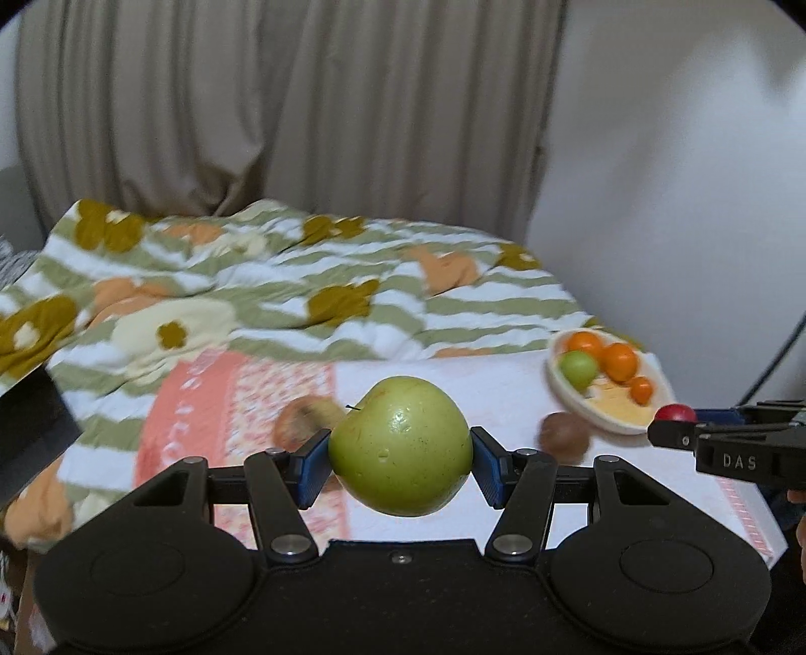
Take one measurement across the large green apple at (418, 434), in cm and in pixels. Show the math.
Real size ~ 4.7 cm
Edge pixels: (358, 499), (452, 400)
Size in pixels = sqrt((452 - 358)**2 + (499 - 400)**2) = 137 px
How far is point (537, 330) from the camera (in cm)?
80.8
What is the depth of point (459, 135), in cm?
129.4
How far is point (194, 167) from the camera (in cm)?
106.9
